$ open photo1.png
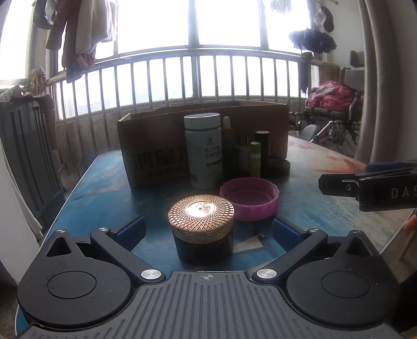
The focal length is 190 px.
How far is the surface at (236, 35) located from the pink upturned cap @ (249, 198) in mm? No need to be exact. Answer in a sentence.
The Euclidean distance from the surface at (236, 35) to the pink upturned cap @ (249, 198) measures 1766 millimetres.
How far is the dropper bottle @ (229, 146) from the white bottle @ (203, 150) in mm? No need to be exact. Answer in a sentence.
The actual distance between the dropper bottle @ (229, 146) and the white bottle @ (203, 150) is close to 54 millimetres.
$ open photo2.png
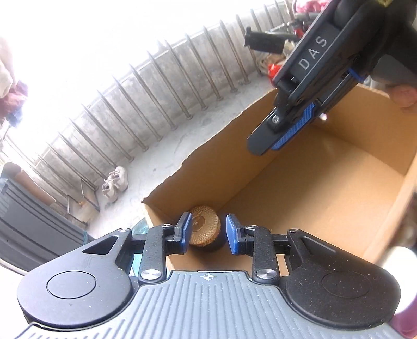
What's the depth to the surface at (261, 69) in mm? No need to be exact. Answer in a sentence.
From where the picture was taken, the surface at (261, 69) is about 1451 millimetres away.
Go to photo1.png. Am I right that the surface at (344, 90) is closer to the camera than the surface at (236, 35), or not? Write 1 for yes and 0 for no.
1
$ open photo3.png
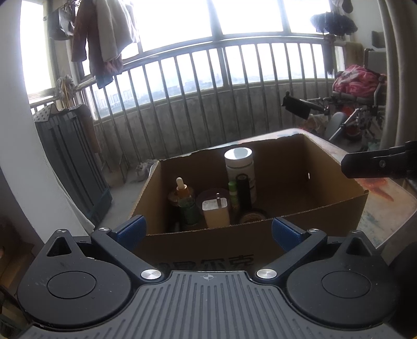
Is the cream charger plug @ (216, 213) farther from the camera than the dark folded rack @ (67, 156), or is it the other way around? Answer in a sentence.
When the cream charger plug @ (216, 213) and the dark folded rack @ (67, 156) are compared by camera distance, the farther is the dark folded rack.
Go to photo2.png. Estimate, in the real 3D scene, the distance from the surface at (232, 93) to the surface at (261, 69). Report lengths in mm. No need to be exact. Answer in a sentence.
Measured point to point, the surface at (232, 93) and the surface at (261, 69) are 330 millimetres apart.
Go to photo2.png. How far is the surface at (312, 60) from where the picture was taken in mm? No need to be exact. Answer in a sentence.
The distance between the lens and the surface at (312, 60) is 90 millimetres.
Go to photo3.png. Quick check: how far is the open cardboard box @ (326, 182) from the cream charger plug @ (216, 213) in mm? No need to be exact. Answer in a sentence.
The actual distance between the open cardboard box @ (326, 182) and the cream charger plug @ (216, 213) is close to 210 millimetres.
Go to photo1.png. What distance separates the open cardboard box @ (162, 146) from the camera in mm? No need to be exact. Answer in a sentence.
Seen from the camera, the open cardboard box @ (162, 146) lies at a depth of 304 millimetres.
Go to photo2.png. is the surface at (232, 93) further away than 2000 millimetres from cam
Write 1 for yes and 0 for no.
0
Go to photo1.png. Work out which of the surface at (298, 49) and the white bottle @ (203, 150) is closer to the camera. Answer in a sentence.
In the depth comparison of the surface at (298, 49) and the white bottle @ (203, 150), the closer one is the white bottle @ (203, 150).
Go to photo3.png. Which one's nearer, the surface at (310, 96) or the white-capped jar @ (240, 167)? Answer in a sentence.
Looking at the surface at (310, 96) and the white-capped jar @ (240, 167), the camera sits closer to the white-capped jar @ (240, 167).
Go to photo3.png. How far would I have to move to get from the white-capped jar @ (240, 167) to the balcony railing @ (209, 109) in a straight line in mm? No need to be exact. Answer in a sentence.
The Euclidean distance from the white-capped jar @ (240, 167) to the balcony railing @ (209, 109) measures 1597 millimetres.
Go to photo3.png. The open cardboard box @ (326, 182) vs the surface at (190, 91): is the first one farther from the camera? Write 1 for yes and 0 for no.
0
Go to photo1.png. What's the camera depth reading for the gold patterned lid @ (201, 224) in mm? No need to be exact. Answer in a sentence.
The gold patterned lid @ (201, 224) sits 154 millimetres from the camera.
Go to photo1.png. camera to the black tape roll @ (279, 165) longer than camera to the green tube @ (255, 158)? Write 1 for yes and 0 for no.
1
